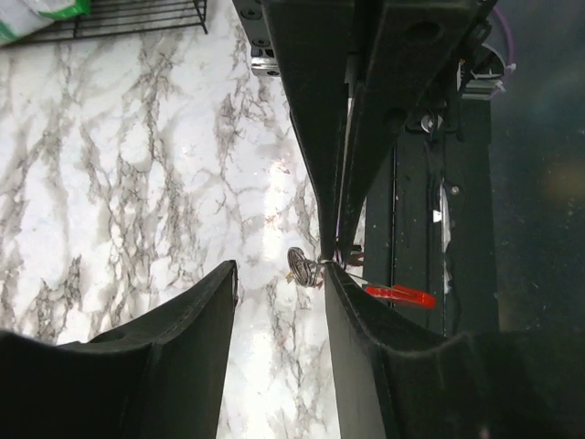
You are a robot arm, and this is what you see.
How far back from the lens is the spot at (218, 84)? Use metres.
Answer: about 0.53 m
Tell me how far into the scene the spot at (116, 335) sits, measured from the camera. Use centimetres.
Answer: about 7 cm
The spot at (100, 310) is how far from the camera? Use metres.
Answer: about 0.46 m
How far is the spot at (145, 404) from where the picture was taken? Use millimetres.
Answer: about 61 mm
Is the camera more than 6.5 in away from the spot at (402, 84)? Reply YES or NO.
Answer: NO
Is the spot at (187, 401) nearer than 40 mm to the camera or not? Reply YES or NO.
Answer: NO
